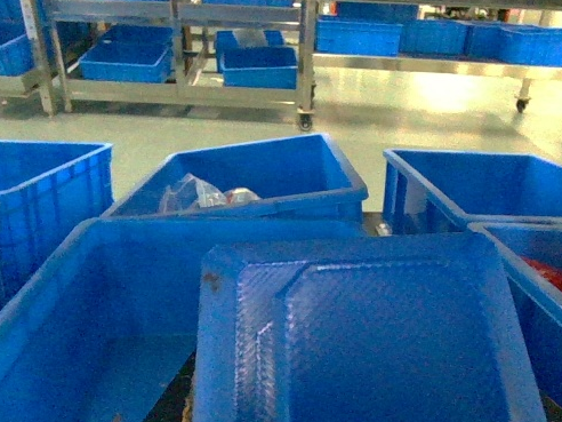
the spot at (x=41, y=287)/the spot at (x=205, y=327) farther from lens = spot at (x=41, y=287)
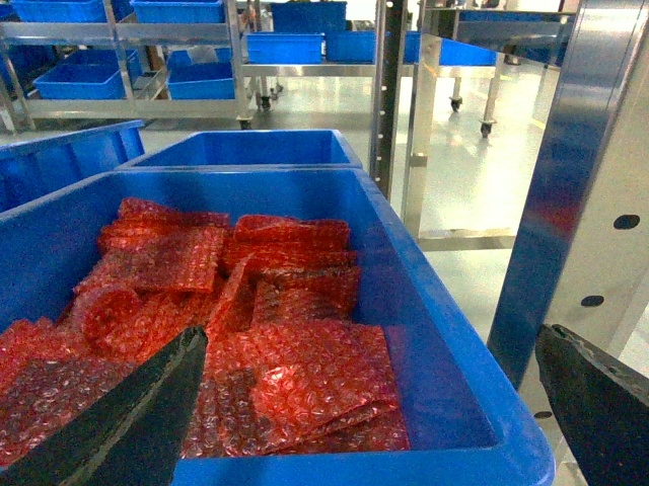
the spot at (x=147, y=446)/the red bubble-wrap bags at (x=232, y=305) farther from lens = red bubble-wrap bags at (x=232, y=305)
